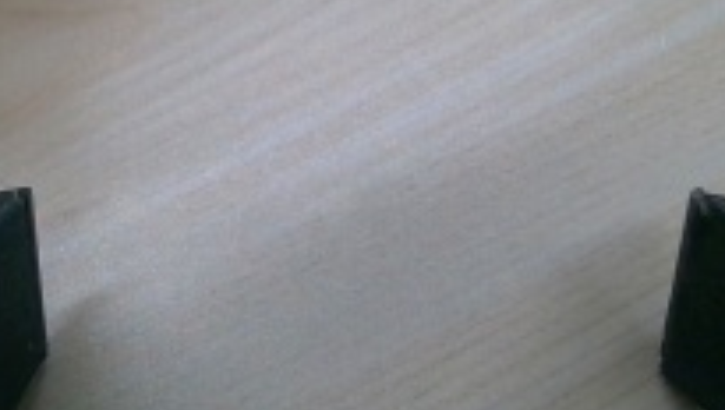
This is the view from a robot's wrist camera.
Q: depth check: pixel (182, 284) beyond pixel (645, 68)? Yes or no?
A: No
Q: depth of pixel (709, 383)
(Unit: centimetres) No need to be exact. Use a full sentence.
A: From the look of it, pixel (709, 383) is 9 centimetres from the camera.
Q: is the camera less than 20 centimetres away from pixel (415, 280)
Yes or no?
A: Yes
